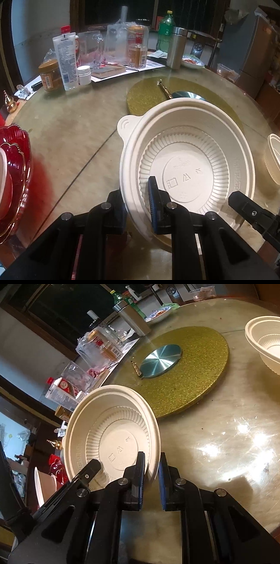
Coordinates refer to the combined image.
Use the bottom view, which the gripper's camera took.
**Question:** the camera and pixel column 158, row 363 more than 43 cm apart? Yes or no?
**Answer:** no

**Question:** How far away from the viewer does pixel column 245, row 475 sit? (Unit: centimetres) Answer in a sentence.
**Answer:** The camera sees pixel column 245, row 475 at a depth of 11.3 cm.

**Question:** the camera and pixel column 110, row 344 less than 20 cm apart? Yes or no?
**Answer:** no

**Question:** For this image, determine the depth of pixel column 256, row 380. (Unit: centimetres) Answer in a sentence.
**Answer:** In this image, the depth of pixel column 256, row 380 is roughly 14.4 cm.

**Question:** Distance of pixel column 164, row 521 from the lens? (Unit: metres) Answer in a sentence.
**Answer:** The camera is separated from pixel column 164, row 521 by 0.151 m.

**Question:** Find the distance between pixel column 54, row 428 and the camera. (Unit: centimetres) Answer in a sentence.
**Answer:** In this image, the depth of pixel column 54, row 428 is roughly 142.5 cm.

